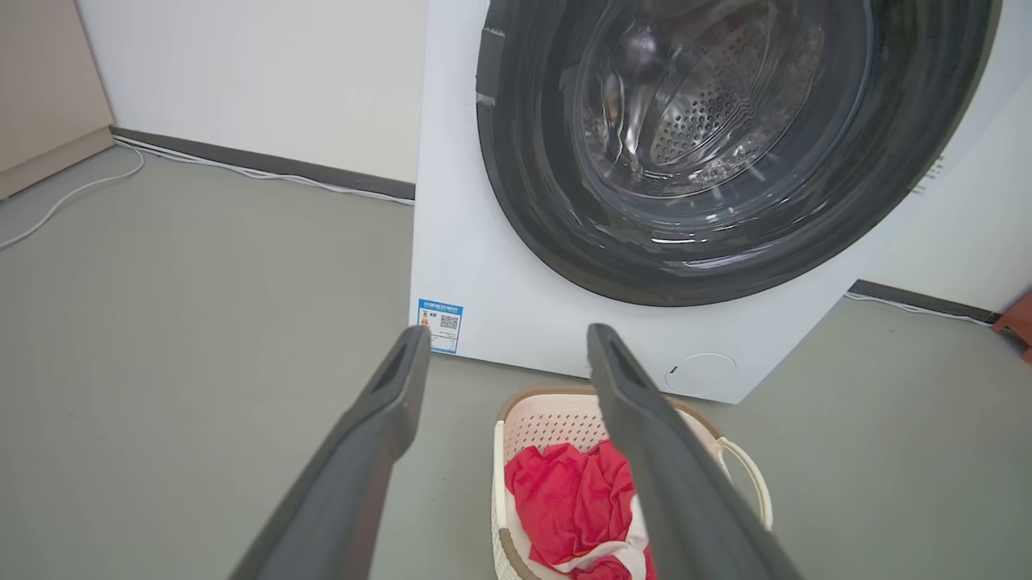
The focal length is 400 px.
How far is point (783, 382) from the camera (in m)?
0.873
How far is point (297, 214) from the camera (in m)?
1.001
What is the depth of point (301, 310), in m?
0.759
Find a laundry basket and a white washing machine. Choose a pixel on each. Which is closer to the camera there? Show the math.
Laundry basket: at (550, 416), depth: about 57.6 cm
White washing machine: at (686, 150), depth: about 49.6 cm
Compare the depths: 49.6 < 57.6
Answer: white washing machine
